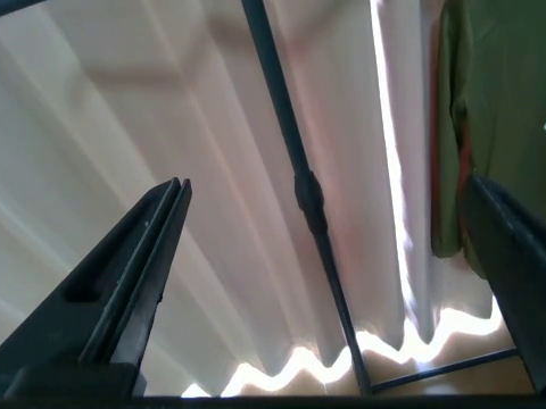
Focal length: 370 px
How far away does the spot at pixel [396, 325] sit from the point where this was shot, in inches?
41.9
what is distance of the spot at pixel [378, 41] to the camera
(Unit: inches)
20.7
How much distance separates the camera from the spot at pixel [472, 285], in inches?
38.4
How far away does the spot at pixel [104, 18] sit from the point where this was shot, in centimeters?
48.0
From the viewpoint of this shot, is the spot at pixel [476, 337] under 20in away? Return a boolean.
False
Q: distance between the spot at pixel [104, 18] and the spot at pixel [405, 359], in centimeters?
114.2
